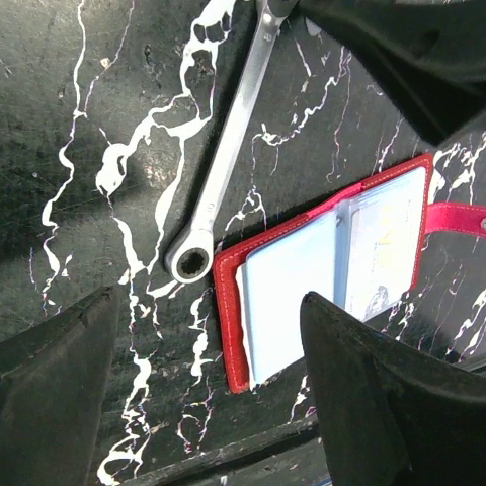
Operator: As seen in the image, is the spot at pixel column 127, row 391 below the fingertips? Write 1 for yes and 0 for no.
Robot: 1
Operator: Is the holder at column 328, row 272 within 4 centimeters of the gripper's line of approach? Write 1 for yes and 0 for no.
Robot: 0
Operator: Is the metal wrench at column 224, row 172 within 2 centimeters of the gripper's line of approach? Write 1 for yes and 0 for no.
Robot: 1
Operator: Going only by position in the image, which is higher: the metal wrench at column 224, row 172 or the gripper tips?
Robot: the metal wrench at column 224, row 172
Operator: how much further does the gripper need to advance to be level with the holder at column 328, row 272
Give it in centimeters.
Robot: 6.7 centimeters
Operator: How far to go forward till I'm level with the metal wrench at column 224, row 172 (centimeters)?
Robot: 6.6 centimeters
